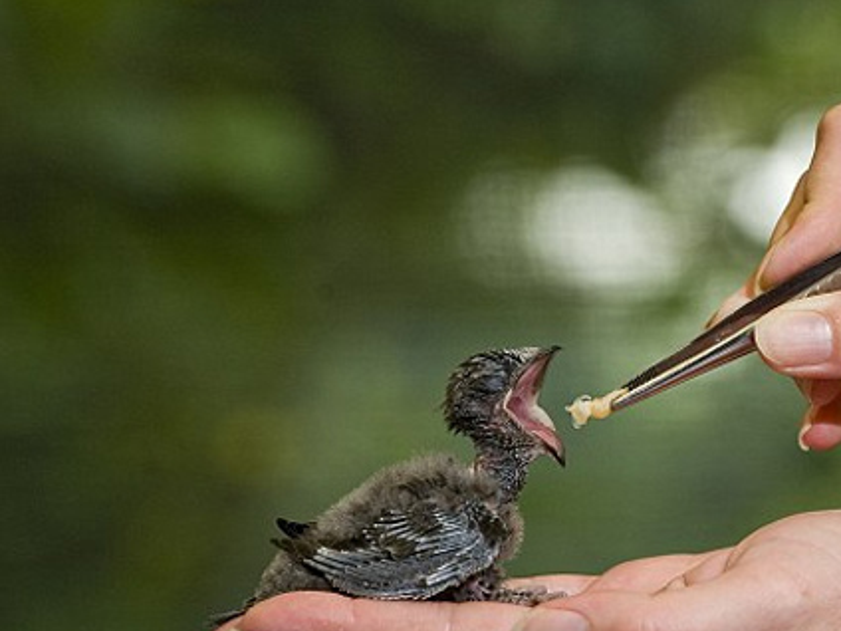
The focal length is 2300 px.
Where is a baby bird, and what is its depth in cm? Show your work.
Position in the image: (435, 503)
Edge pixels: (213, 622), (554, 352)
Span in pixels = sqrt((554 - 213)**2 + (622 - 352)**2) = 435 px
Actual span ~ 9.8 cm
Depth = focal length * actual span / span in pixels = 2300 * 9.8 / 435 = 51.8 cm
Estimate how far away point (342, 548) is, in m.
0.51
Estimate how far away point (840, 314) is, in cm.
50.0
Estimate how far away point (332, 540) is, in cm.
51.3
